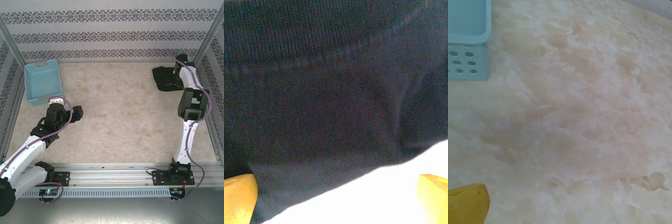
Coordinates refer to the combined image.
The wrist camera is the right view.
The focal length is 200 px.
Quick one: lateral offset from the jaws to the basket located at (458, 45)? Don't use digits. thirteen centimetres left
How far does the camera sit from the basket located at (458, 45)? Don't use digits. twenty centimetres
